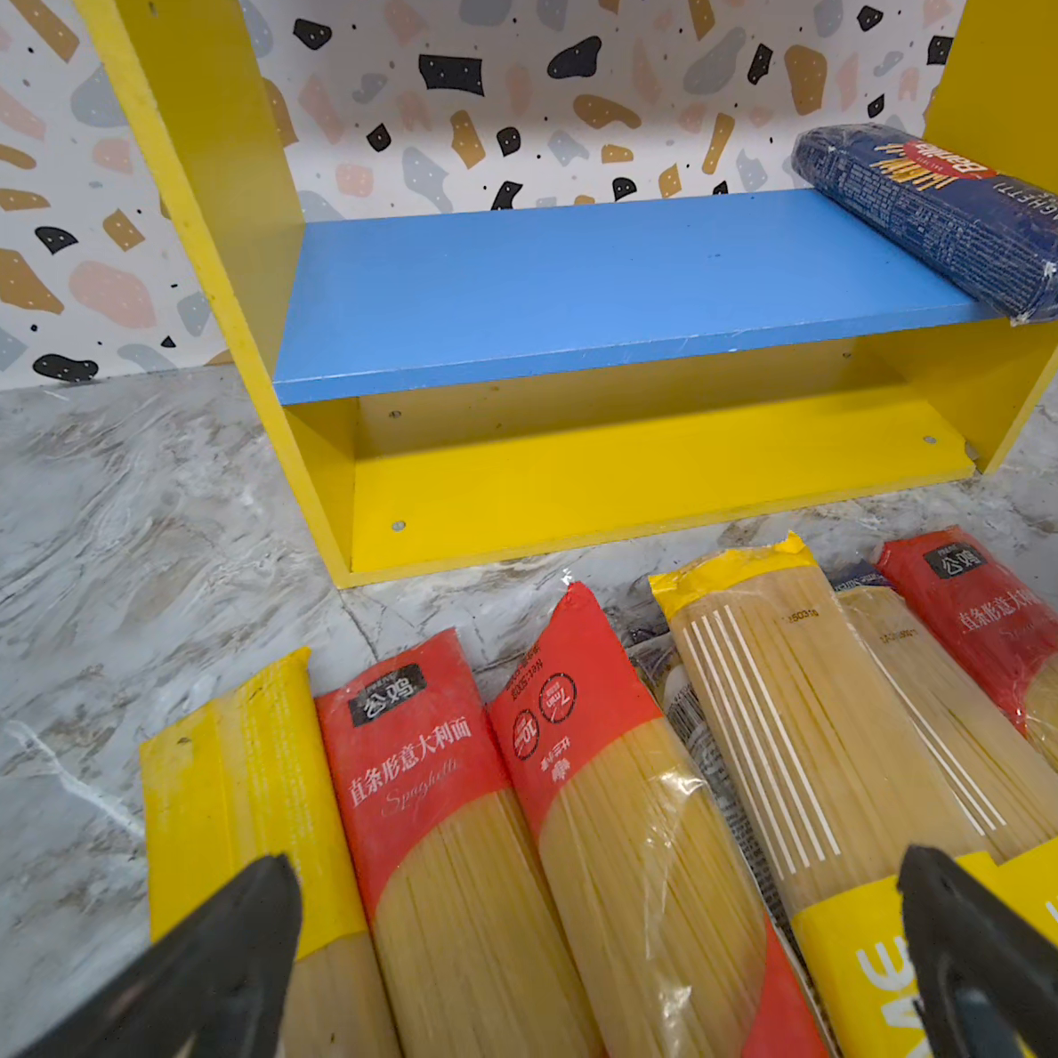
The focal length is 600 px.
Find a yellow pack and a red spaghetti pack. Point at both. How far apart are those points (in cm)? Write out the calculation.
Yellow pack: at (237, 766), depth ≈ 28.8 cm
Red spaghetti pack: at (688, 974), depth ≈ 20.1 cm
Difference in the image plane ≈ 20.7 cm
Depth difference = 28.8 - 20.1 = 8.7 cm
Total distance = sqrt(difference in the image plane^2 + depth difference^2) = sqrt(20.7^2 + 8.7^2) = 22.5 cm
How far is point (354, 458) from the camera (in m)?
0.460
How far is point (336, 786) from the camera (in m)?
0.293
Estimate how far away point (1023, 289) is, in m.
0.329
